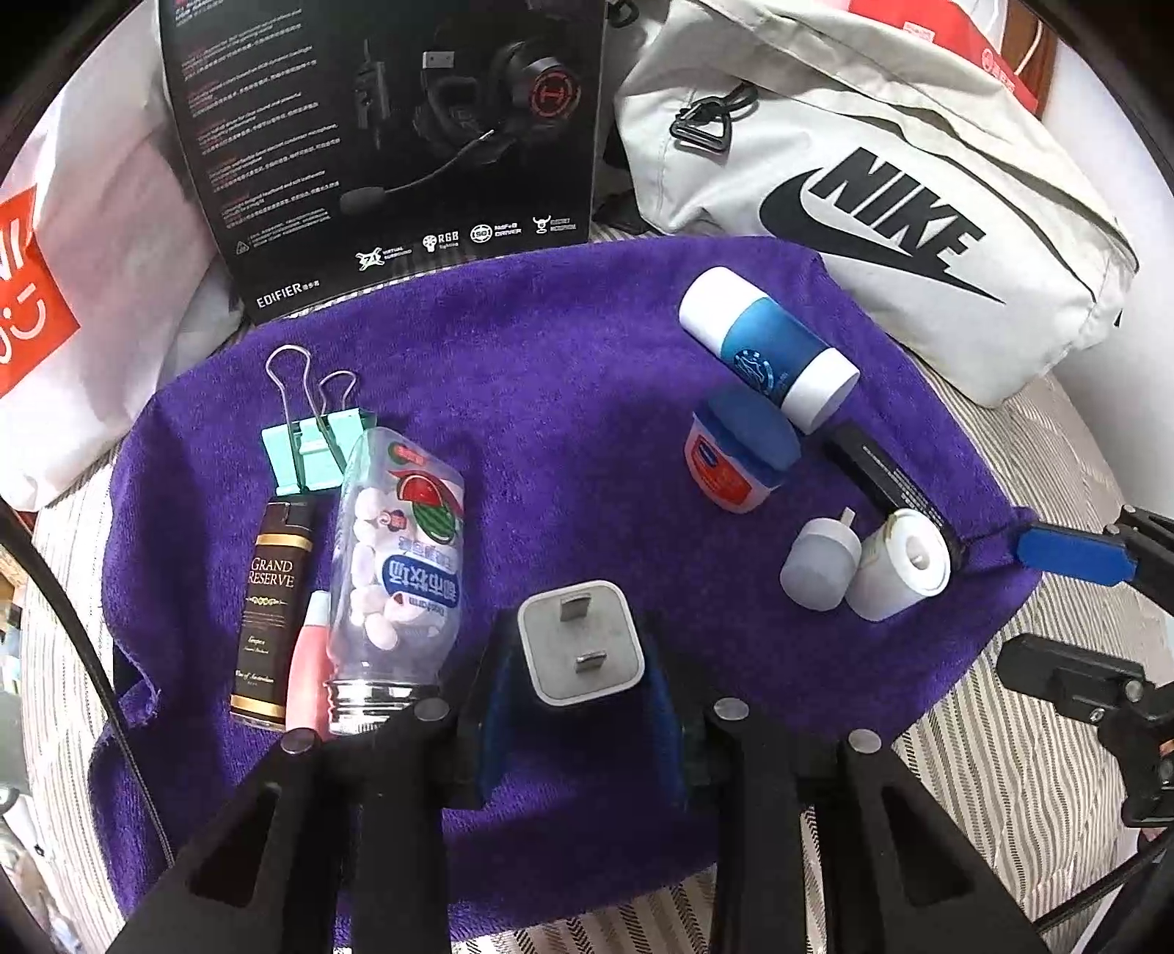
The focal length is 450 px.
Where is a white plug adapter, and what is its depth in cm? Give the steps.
Position in the image: (582, 643)
Edge pixels: (524, 659), (635, 628)
Apparent span = √((635 - 524)² + (659 - 628)²) = 115 px
True span ≈ 2.7 cm
Depth = focal length × true span / apparent span = 450 × 2.7 / 115 = 10.6 cm
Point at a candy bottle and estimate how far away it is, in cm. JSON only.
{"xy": [397, 566], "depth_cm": 10.2}
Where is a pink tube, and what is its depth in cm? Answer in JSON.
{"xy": [309, 668], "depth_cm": 10.2}
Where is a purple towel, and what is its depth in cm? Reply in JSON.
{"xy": [558, 382], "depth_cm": 17.4}
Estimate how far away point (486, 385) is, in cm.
17.1
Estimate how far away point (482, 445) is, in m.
0.157
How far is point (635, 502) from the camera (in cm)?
15.0
